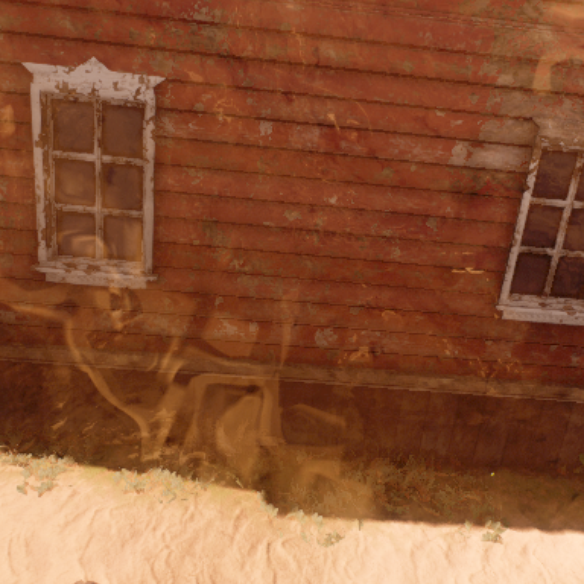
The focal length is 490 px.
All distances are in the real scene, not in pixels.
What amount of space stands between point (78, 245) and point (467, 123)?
6.56m

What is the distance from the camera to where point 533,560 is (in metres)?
3.87

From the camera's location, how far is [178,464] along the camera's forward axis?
4477mm

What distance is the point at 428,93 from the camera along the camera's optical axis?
3.85m

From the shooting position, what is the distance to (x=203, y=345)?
442 centimetres

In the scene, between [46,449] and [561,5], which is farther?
[46,449]

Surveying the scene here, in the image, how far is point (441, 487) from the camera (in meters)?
4.62

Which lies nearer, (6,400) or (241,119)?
(241,119)

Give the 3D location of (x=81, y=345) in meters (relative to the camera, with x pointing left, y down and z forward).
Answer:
(1.89, 0.48, 4.37)

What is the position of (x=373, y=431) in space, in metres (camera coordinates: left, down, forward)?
(-0.81, 1.38, 4.87)

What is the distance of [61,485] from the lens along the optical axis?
4.15 metres

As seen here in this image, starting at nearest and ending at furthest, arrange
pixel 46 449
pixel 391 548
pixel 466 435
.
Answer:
pixel 391 548, pixel 46 449, pixel 466 435

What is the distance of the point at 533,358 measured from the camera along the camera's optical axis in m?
4.56

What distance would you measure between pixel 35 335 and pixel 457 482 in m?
4.05

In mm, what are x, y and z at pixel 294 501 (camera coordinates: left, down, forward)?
(-20, 1767, 4155)

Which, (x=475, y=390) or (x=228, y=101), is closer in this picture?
(x=228, y=101)

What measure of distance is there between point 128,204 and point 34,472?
16.7 feet

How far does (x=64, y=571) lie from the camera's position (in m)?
3.36

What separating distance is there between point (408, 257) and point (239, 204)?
1525 millimetres

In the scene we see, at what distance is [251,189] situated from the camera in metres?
4.02

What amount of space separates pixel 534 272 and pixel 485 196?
1826 millimetres

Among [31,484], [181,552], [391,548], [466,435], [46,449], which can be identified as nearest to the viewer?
[181,552]

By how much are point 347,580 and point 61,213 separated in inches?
266
